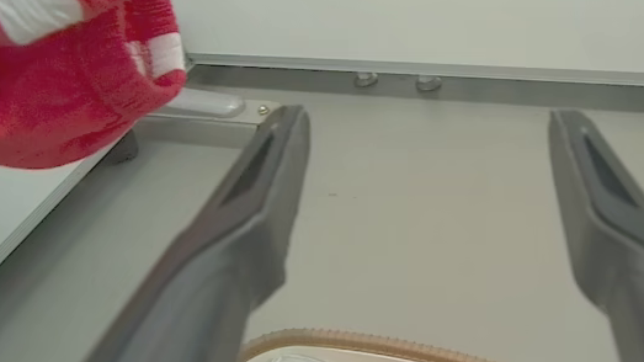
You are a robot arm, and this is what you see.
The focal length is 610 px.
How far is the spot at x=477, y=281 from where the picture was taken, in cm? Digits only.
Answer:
60.5
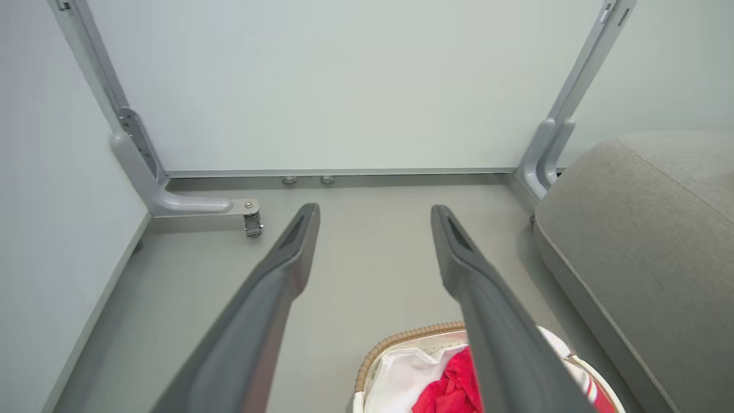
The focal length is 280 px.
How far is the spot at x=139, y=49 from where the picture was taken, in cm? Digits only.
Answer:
44.3
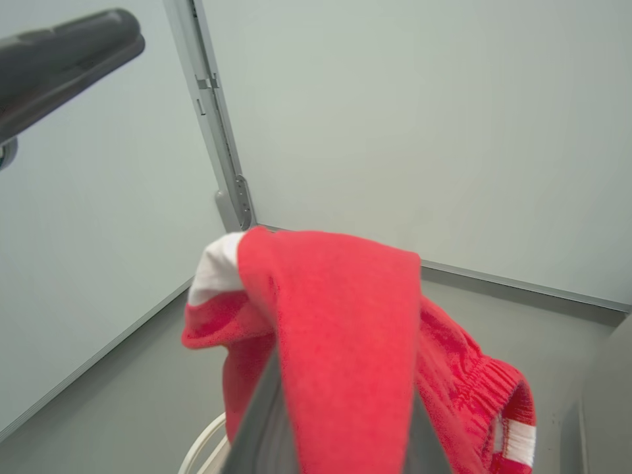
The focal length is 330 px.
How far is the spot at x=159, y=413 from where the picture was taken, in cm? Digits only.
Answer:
56.4
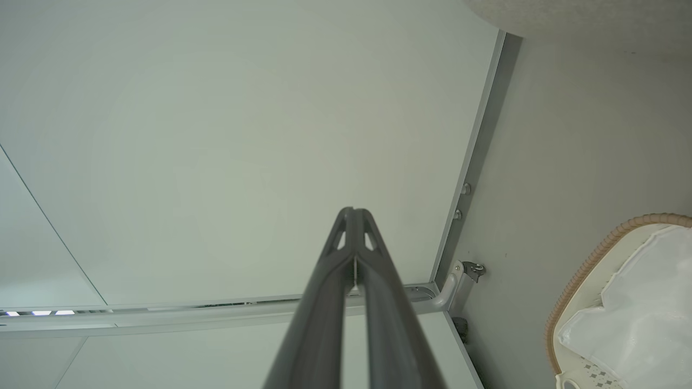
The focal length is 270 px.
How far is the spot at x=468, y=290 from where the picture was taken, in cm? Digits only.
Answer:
82.9
